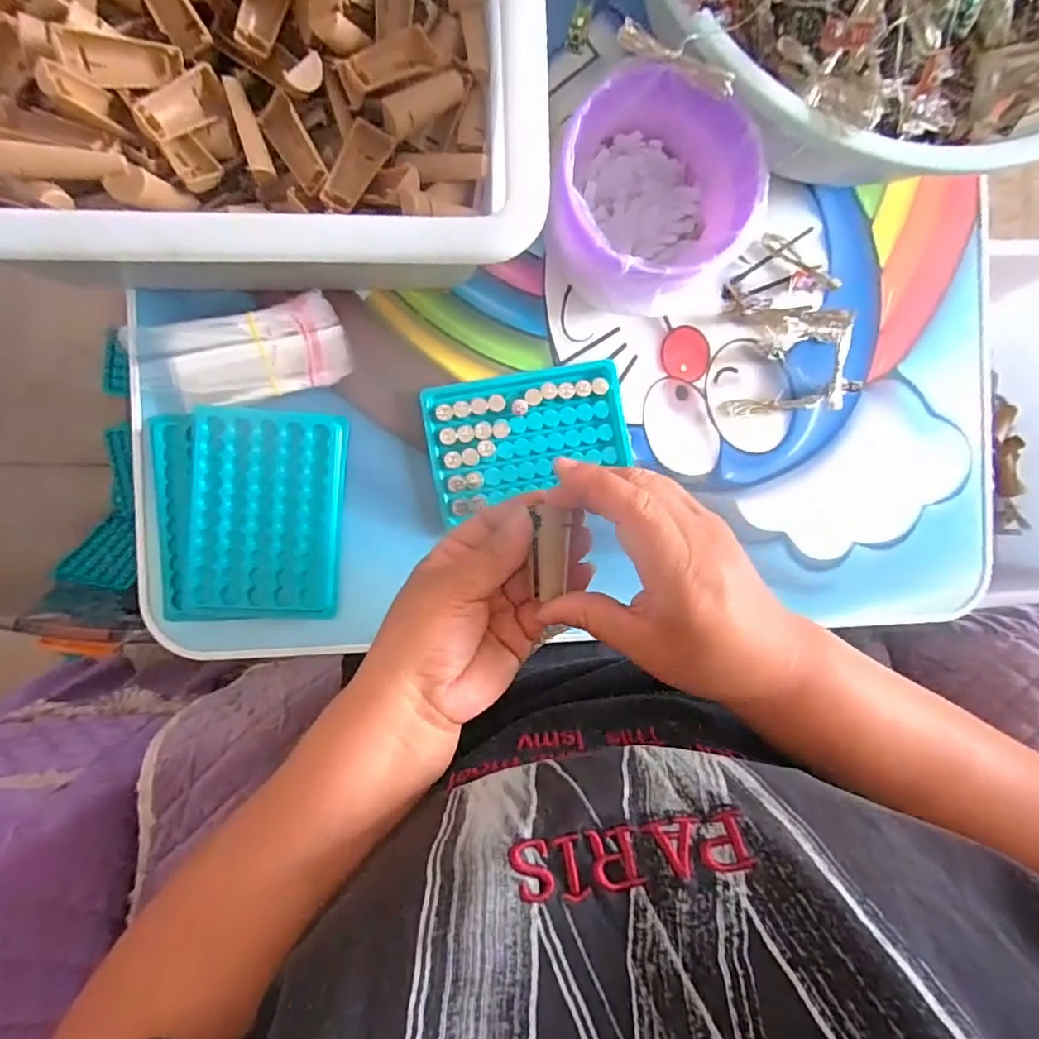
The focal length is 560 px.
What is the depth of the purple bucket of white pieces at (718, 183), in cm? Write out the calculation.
Opposite edges: (653, 60), (653, 315)
True span ≈ 15.3 cm
Span in pixels = 315 − 60 = 255 px
Distance from the camera = focal length × true span ÷ span in pixels = 560 × 15.3 ÷ 255 = 33.6 cm
